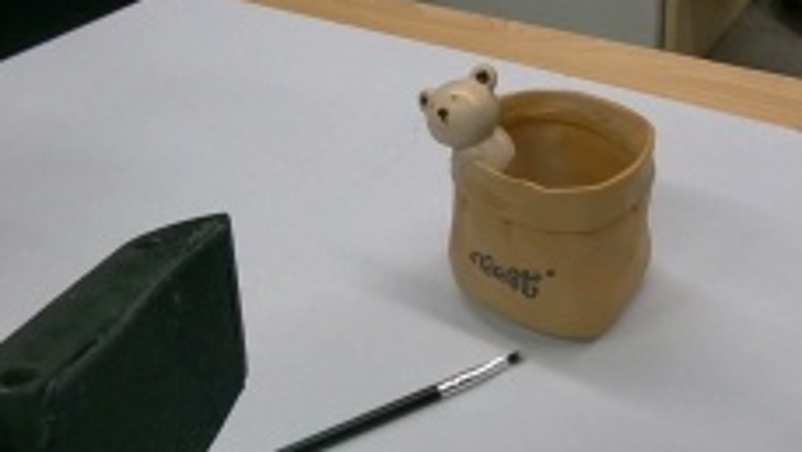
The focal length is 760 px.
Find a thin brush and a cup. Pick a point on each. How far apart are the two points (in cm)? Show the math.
Thin brush: at (344, 432), depth ≈ 27.6 cm
Cup: at (558, 222), depth ≈ 26.9 cm
Gap across the image ≈ 10.9 cm
Depth gap = 27.6 − 26.9 = 0.7 cm
Distance = √(gap across the image² + depth gap²) = √(10.9² + 0.7²) = 10.9 cm
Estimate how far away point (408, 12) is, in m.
0.647
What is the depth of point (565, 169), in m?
0.329
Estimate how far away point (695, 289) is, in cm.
32.7
